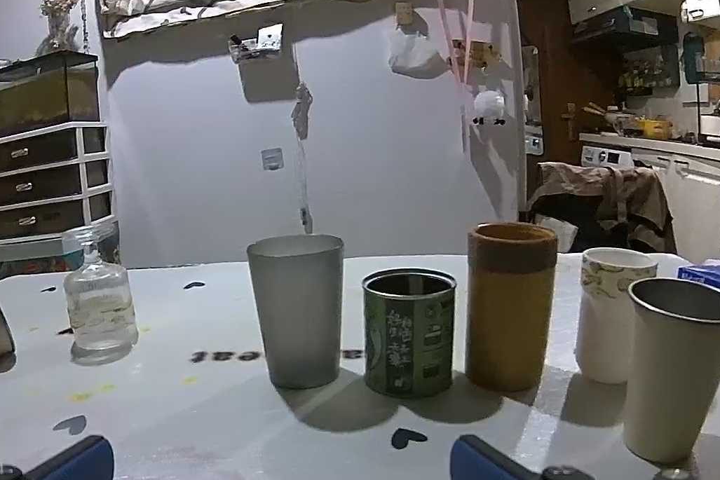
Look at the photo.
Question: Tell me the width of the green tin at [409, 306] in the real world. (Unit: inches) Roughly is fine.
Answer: ~3 inches

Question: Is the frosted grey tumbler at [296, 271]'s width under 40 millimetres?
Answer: no

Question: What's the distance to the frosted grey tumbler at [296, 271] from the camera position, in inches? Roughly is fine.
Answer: ~15 inches

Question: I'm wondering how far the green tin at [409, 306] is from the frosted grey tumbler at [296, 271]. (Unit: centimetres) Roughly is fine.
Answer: ~9 centimetres

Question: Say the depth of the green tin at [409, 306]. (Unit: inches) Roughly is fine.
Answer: ~14 inches

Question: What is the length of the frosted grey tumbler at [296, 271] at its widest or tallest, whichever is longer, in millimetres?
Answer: ~126 millimetres

